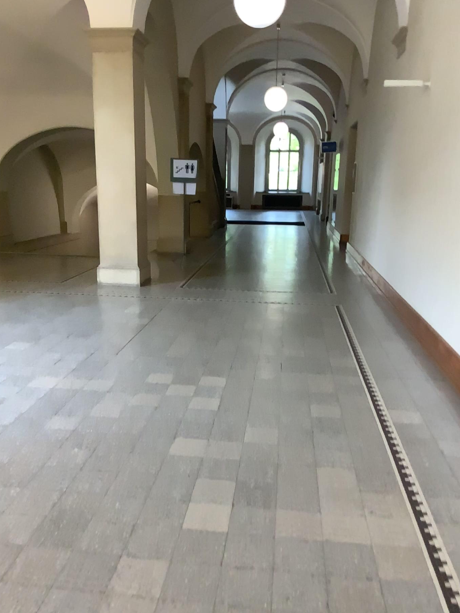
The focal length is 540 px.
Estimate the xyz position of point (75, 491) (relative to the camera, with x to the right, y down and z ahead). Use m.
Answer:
(-0.74, 0.89, 2.58)

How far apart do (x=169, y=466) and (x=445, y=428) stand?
69.2 inches

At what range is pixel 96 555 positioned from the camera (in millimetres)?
2150

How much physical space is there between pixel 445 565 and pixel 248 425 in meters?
1.43

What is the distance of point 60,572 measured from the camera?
205 cm

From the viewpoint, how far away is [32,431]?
3.19m

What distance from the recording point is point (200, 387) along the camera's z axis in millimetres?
3912

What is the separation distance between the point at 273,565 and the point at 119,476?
951 mm

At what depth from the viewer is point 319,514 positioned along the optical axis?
8.09ft

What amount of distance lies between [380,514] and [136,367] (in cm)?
234

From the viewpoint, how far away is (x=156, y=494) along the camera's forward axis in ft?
8.46

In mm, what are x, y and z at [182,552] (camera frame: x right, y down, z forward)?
(-192, 995, 2185)

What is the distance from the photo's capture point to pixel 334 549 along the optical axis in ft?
7.30

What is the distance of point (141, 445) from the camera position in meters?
3.03

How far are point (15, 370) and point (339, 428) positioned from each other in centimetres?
250

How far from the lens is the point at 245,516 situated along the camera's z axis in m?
2.43

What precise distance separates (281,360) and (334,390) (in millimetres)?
724

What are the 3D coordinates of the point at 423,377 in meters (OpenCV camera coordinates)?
(1.52, 0.56, 4.25)
